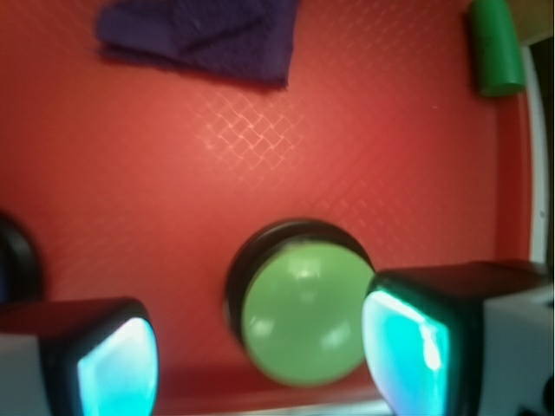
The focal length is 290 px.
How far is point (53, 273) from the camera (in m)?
0.15
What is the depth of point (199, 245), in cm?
16.4
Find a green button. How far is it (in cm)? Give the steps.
Location: (307, 292)
Opposite edges: (296, 385), (315, 242)
Apparent size = √((315 - 296)² + (385 - 242)²) = 144 px
Actual size ≈ 7.5 cm
Distance = focal length · actual size / apparent size = 290 · 7.5 / 144 = 15.1 cm
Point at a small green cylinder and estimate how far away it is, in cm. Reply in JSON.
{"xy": [498, 58], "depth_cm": 16.0}
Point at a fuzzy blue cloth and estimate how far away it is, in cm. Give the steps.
Location: (239, 39)
Opposite edges: (103, 43), (292, 43)
Apparent size = 292 - 103 = 189 px
Actual size ≈ 9.9 cm
Distance = focal length · actual size / apparent size = 290 · 9.9 / 189 = 15.2 cm
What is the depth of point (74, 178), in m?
0.15
